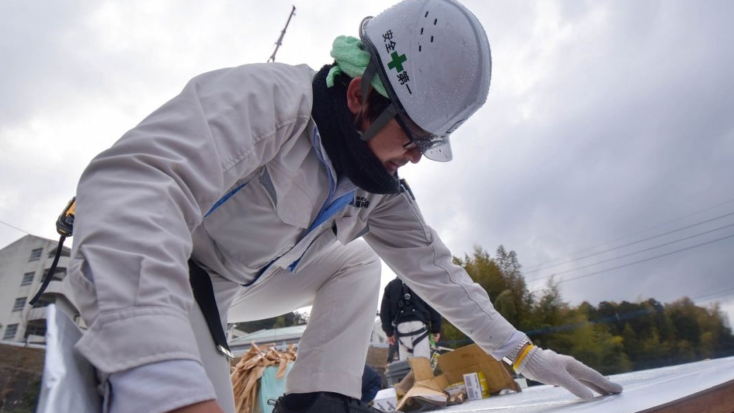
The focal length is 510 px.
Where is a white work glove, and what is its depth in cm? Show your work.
Position in the image: (565, 373)
Edges: (523, 359), (621, 392)
Span in pixels = √((621 - 523)² + (392 - 359)²) = 103 px
Real span ≈ 22.8 cm
Depth = focal length · real span / span in pixels = 510 · 22.8 / 103 = 112.9 cm
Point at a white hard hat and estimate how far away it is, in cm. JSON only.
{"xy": [428, 69], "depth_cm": 88.4}
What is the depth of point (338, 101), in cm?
87.8
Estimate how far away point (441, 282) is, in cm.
120.4
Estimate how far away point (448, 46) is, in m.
0.888
